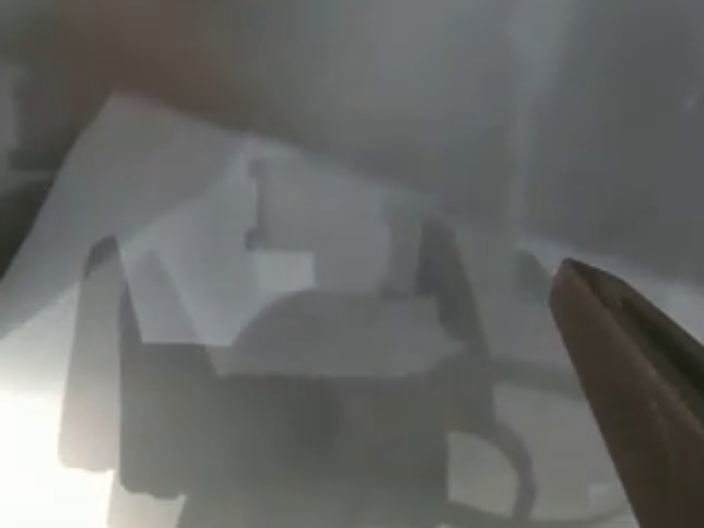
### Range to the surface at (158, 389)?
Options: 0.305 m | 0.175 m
0.175 m

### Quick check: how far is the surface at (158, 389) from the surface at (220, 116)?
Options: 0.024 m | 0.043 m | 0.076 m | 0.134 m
0.076 m

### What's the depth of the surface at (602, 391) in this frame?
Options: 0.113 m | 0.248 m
0.113 m

